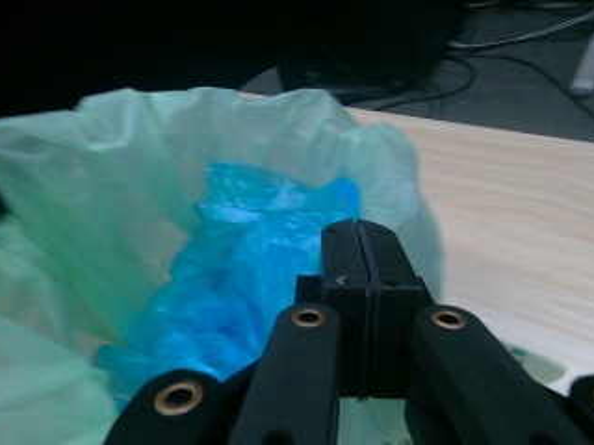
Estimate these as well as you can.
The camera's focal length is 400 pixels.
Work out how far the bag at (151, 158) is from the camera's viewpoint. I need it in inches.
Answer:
Its depth is about 7.3 inches.
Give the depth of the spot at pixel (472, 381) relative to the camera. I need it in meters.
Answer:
Maybe 0.054 meters.
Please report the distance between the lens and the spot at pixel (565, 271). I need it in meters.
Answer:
The camera is 0.279 meters from the spot at pixel (565, 271).
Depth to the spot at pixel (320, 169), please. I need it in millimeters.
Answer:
About 190 millimeters.
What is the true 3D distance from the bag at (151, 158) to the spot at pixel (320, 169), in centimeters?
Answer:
Around 7.7 centimeters, point to point.
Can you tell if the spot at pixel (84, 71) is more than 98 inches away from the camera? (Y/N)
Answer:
N
